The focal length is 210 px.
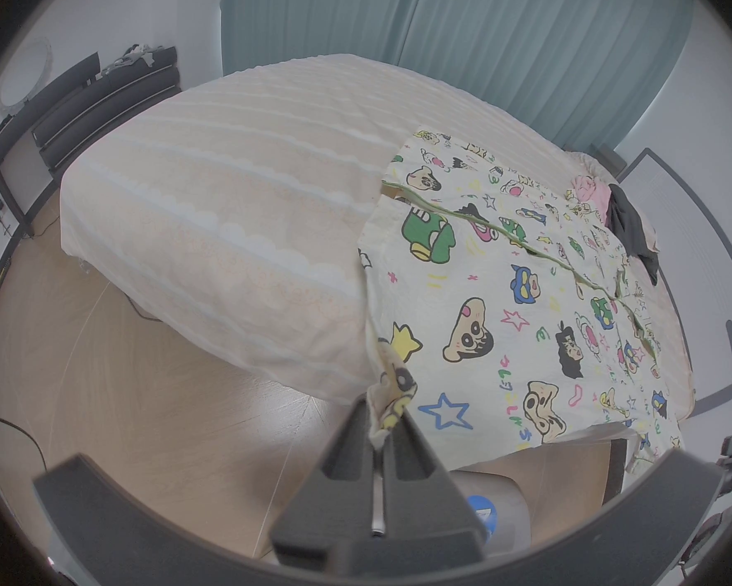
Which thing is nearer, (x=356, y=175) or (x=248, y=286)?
(x=248, y=286)

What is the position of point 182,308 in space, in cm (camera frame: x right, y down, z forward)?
(-17.8, 1.6, 17.3)

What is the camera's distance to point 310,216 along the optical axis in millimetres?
171

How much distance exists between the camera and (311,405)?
48.1 cm

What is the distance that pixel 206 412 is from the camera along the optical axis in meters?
0.41

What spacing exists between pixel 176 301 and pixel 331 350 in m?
0.16

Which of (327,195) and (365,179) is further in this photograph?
(365,179)

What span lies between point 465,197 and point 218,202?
0.850 feet

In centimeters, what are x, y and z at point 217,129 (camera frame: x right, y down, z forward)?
(-21.2, -22.6, 22.0)

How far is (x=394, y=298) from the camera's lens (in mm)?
132

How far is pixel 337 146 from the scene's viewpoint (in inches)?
9.34

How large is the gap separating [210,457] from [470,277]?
0.63m

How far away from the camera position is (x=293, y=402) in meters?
0.48

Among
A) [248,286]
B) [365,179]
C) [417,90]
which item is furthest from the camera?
[417,90]

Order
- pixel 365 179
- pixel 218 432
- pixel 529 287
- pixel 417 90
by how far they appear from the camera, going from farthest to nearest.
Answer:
pixel 417 90, pixel 218 432, pixel 365 179, pixel 529 287

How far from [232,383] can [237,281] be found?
0.45 metres

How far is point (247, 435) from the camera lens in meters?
0.41

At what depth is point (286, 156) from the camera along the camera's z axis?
0.21m

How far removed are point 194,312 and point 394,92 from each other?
26.24 inches

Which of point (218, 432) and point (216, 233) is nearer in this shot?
point (216, 233)

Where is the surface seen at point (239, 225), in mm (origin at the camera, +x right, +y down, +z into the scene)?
(-102, -53, 154)

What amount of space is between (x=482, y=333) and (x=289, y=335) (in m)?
0.14

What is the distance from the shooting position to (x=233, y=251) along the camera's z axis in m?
0.15
